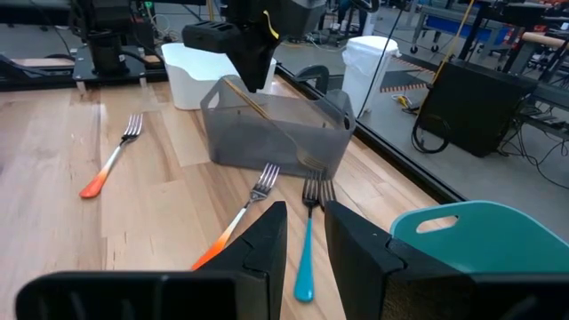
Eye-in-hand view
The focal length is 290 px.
Prompt: Tell me how the hand must move, in its own frame, to be at the teal bin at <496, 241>. Answer in cm. No need to be exact.
Response: right: 19 centimetres, down: 11 centimetres and forward: 13 centimetres

Prompt: Tell me if the slim metal fork at <92, 190> is further right than the fingers.
Response: nope

